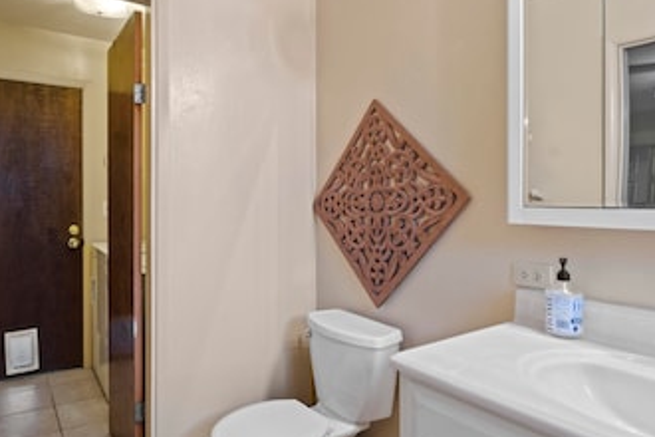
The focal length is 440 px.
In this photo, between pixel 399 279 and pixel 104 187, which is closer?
pixel 399 279

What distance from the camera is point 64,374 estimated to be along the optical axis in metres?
2.85

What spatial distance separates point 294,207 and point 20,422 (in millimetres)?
1902

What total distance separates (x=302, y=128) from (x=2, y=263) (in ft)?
7.12

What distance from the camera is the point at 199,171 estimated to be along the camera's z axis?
5.83ft

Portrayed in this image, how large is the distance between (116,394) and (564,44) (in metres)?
2.26

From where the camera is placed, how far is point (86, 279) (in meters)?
3.00

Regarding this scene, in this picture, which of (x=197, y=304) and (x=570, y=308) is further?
(x=197, y=304)

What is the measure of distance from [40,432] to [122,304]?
920mm

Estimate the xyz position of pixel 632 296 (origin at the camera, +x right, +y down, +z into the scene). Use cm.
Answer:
(73, 19, 120)

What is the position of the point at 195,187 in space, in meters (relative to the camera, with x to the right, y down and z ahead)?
(-0.57, -0.13, 1.77)

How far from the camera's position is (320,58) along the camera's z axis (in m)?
2.10

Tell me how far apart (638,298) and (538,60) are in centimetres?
68

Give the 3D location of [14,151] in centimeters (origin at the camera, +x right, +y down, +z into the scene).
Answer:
(-208, -44, 266)

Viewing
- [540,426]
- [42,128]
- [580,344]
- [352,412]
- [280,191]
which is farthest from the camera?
[42,128]

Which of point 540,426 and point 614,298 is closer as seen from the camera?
point 540,426

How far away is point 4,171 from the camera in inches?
103

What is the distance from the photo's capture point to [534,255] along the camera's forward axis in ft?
4.48

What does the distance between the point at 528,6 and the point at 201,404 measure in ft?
6.08

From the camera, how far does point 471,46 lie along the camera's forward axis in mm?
1501

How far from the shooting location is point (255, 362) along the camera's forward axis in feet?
6.48

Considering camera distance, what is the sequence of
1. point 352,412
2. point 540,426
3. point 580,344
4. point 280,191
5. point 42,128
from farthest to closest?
1. point 42,128
2. point 280,191
3. point 352,412
4. point 580,344
5. point 540,426

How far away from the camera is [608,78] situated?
4.00ft
